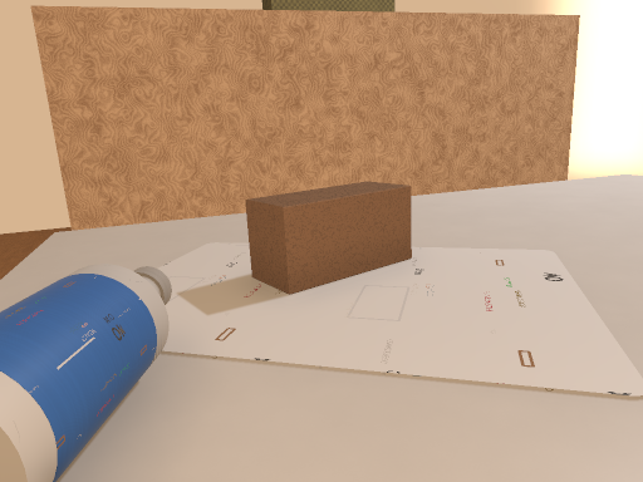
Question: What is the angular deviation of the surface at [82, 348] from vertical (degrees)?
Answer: 34°

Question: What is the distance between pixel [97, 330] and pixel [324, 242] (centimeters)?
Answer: 21.6 cm

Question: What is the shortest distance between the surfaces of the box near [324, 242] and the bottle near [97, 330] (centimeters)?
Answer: 9.4 cm

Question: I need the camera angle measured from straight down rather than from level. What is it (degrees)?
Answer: 76°

